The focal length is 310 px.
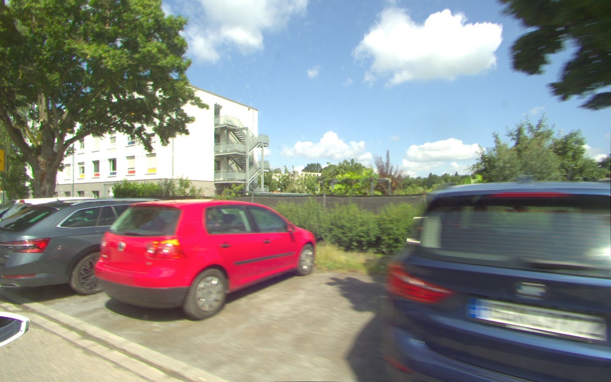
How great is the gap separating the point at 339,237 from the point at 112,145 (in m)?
33.1

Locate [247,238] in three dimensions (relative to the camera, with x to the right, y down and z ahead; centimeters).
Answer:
(-87, 60, 464)

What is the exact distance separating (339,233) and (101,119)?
877cm

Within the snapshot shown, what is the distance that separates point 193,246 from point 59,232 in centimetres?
247

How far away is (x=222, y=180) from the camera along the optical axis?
3257 cm

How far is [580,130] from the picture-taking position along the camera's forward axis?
14274mm

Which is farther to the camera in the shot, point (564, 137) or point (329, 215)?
point (564, 137)

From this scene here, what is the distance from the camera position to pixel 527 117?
15478mm

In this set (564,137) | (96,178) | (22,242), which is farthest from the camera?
(96,178)

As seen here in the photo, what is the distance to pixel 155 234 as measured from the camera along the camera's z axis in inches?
149

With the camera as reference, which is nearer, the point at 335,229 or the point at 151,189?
the point at 335,229

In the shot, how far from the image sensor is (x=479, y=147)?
15.6m

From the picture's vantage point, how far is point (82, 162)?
36.7 meters

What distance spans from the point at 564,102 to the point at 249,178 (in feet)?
99.8

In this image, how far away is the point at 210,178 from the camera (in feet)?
108

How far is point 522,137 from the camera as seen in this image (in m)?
16.0

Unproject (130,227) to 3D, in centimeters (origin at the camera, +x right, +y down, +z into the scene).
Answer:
(-250, 43, 445)

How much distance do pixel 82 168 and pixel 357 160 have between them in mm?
32443

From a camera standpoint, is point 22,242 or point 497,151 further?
point 497,151

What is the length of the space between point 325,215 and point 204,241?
6403 mm

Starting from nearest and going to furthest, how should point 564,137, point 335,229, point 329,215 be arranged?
point 335,229, point 329,215, point 564,137

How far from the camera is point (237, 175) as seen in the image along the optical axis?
3164 centimetres

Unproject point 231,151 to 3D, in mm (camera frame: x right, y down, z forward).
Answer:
(-8378, -4962, 35201)
